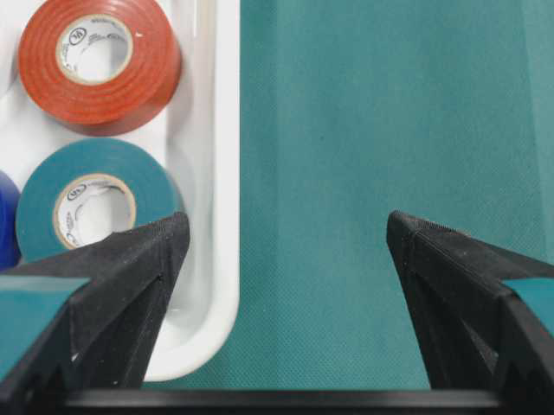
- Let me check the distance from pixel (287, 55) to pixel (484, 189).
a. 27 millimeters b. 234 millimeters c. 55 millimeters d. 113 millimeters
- d
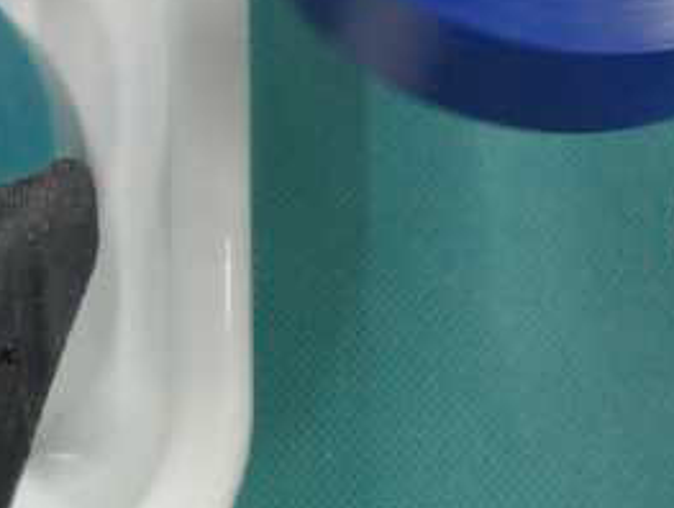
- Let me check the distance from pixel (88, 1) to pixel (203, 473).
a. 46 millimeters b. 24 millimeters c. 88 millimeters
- c
